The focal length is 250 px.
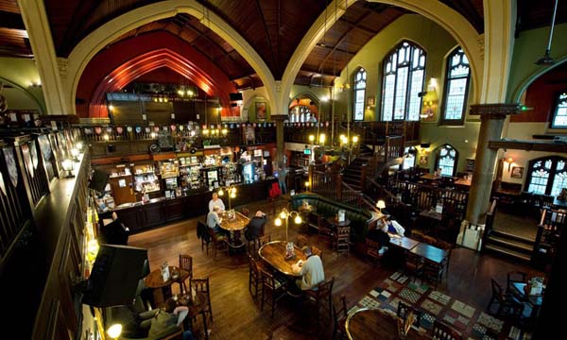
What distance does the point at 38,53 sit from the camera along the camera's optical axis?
7438 millimetres

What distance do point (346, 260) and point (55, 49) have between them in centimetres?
1122

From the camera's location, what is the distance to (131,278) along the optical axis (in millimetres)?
2223

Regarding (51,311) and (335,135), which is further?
(335,135)

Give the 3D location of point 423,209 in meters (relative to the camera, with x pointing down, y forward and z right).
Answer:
(1.58, 9.88, 5.64)

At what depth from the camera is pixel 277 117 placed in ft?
44.6

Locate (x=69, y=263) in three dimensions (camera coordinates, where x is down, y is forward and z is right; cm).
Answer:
(79, 208, -181)

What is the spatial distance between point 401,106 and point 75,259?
16411mm

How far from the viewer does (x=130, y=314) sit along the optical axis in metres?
4.53

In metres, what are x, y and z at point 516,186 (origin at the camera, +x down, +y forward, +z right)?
(0.79, 11.75, 11.14)

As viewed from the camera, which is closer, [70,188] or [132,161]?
[70,188]

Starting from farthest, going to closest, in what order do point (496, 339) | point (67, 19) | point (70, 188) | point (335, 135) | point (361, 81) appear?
point (361, 81), point (335, 135), point (67, 19), point (496, 339), point (70, 188)

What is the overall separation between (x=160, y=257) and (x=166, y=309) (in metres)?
3.56

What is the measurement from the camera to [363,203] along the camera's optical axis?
8.70 m

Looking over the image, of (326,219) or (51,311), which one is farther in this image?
(326,219)

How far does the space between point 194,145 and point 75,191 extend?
10.0m

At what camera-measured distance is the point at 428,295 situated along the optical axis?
594 cm

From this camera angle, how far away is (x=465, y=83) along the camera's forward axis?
1246 centimetres

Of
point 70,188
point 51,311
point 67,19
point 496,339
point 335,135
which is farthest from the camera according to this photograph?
point 335,135

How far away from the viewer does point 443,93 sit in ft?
43.0

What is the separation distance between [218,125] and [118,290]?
12.2 meters

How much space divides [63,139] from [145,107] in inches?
337

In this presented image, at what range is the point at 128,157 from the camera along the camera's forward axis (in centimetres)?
1100
